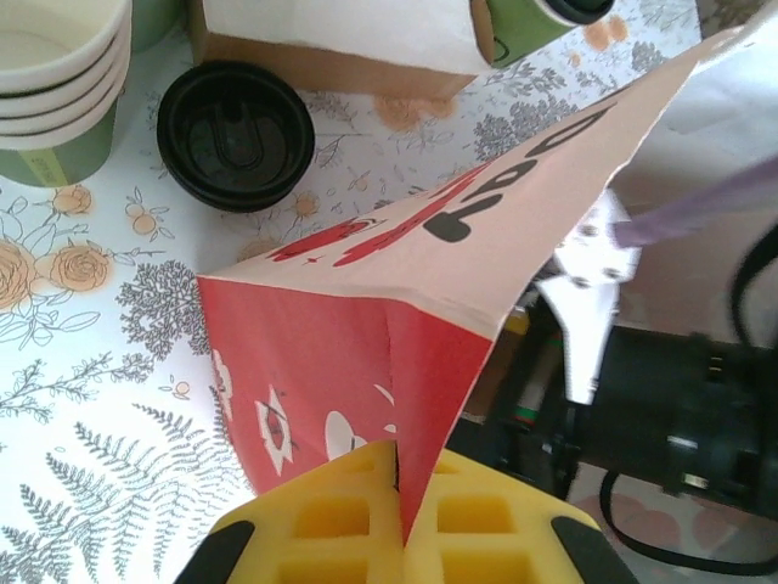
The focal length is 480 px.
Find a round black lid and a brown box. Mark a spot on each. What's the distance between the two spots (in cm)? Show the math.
Round black lid: pixel (234, 127), depth ~ 29.9 cm
Brown box: pixel (314, 69), depth ~ 31.9 cm
Difference across the image ~ 6.6 cm
Depth difference = 31.9 - 29.9 = 2.0 cm
Straight-line distance = sqrt(difference across the image**2 + depth difference**2) = sqrt(6.6**2 + 2.0**2) = 6.9 cm
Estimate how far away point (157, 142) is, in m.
0.273
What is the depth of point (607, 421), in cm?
16.9
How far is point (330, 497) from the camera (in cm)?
7.2
